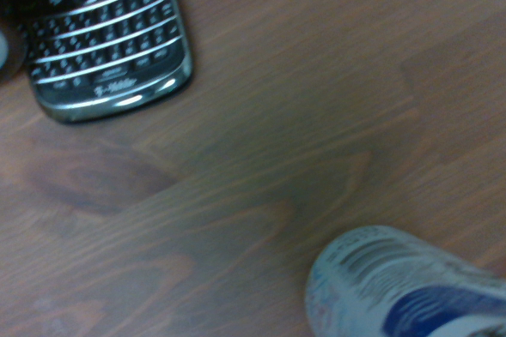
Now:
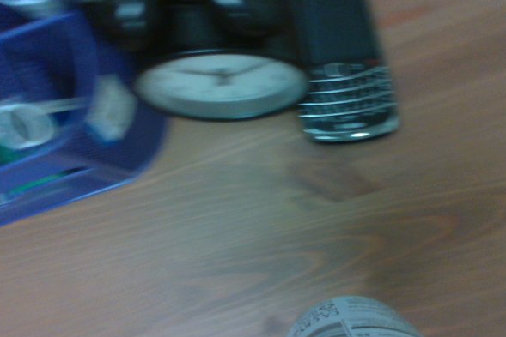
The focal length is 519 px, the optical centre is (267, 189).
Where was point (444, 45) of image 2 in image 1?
out of view
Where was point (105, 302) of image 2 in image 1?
out of view
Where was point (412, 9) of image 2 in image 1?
out of view
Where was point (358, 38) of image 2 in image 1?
out of view
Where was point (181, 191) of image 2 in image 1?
out of view
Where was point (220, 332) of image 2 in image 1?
out of view
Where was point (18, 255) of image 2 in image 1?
out of view
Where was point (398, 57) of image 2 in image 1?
out of view
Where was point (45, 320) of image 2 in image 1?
out of view
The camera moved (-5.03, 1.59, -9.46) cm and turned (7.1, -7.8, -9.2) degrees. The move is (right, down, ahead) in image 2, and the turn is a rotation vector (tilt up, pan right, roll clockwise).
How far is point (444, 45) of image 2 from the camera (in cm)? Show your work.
In image 1: out of view, so can't triangulate
Depth by eye ≈ 30.6 cm
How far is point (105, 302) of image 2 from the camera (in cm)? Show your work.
In image 1: out of view, so can't triangulate
Depth by eye ≈ 31.6 cm
